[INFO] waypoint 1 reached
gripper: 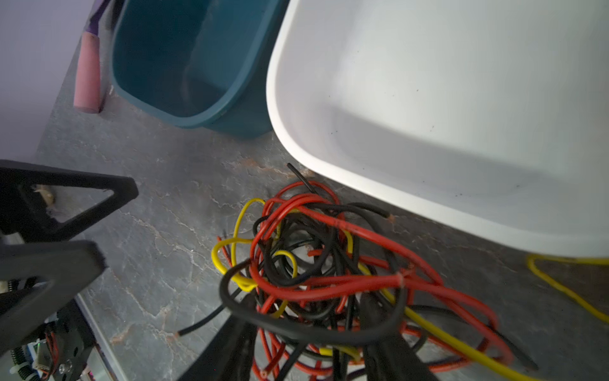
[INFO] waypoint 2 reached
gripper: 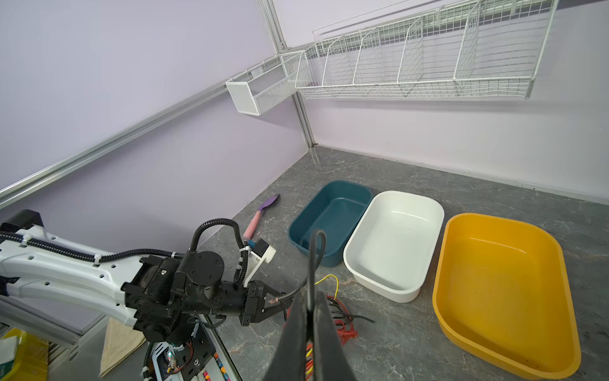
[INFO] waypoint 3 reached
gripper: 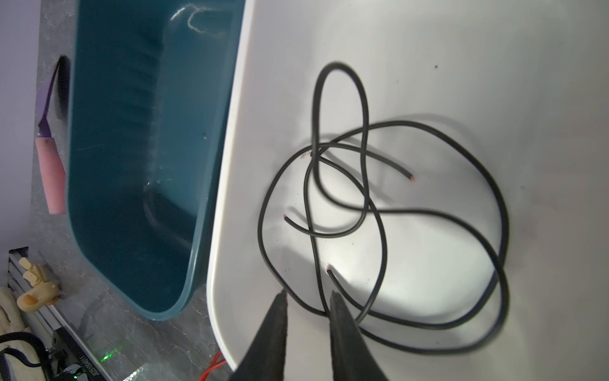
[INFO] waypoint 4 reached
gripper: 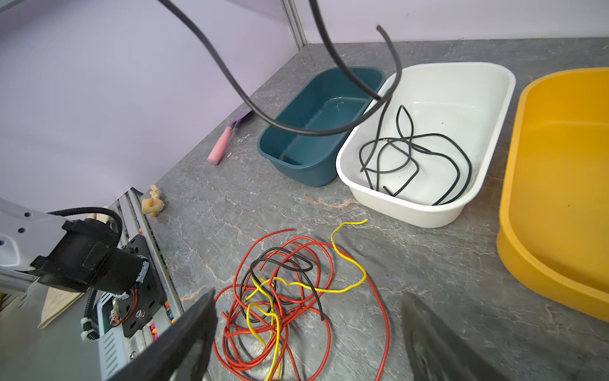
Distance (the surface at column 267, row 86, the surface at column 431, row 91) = 19.5 in
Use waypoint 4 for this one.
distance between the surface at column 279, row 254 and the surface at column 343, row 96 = 13.5 in
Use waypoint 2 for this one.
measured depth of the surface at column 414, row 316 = 15.9 in
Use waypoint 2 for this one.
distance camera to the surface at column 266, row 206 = 29.6 in
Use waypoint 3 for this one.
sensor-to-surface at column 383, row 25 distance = 5.3 in
